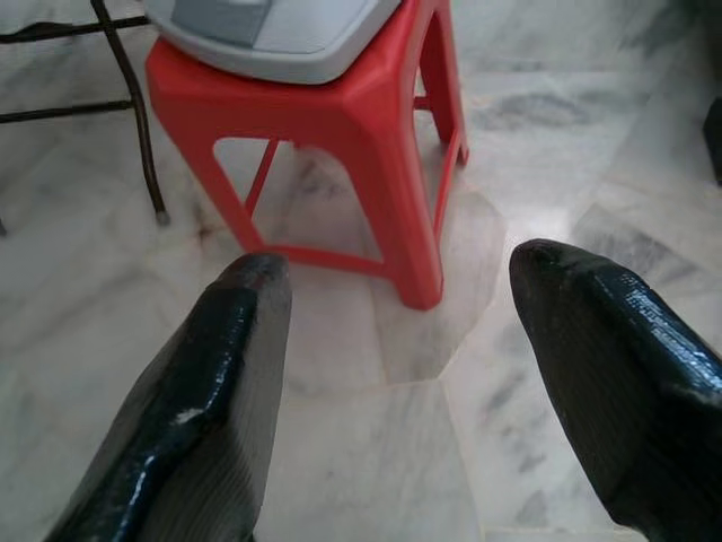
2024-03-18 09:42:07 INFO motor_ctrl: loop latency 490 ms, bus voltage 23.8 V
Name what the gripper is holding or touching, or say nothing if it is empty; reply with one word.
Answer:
Nothing
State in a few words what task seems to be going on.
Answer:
Possibly approaching a stool
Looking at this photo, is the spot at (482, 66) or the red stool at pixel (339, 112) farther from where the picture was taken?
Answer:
the spot at (482, 66)
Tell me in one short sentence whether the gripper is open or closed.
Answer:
The gripper is open.
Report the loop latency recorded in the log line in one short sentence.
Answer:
The loop latency was 490 ms.
